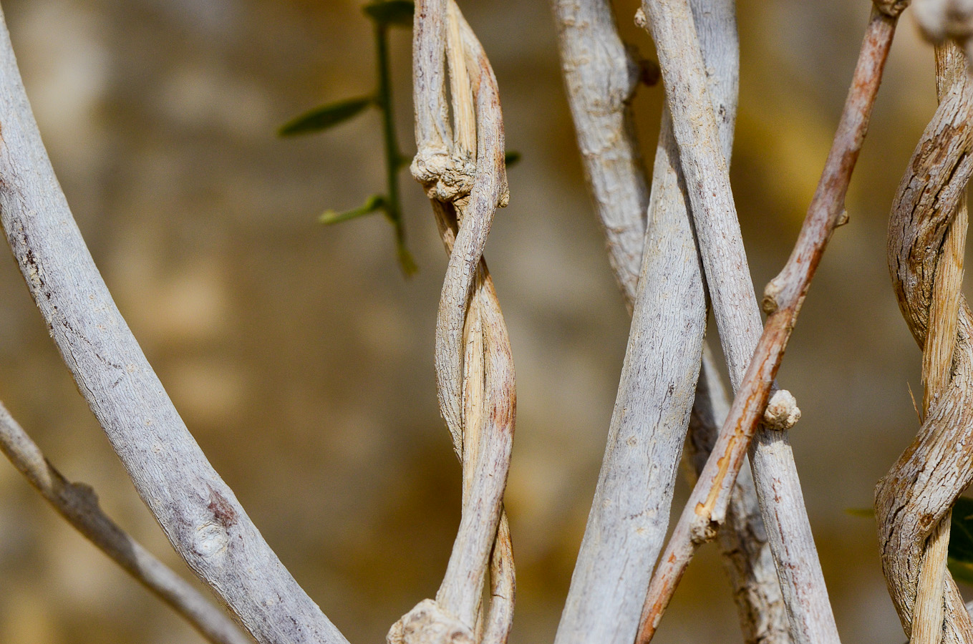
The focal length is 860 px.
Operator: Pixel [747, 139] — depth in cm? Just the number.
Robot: 15.7
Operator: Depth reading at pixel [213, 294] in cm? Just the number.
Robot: 17.8
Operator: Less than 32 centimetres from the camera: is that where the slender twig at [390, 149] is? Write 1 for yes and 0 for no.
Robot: 1
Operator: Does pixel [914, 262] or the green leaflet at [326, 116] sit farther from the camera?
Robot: green leaflet at [326, 116]
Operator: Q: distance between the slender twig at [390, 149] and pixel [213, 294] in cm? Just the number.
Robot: 5.7
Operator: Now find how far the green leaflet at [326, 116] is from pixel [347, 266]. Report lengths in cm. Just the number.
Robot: 4.3
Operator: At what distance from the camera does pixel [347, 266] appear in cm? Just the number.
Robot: 18.0
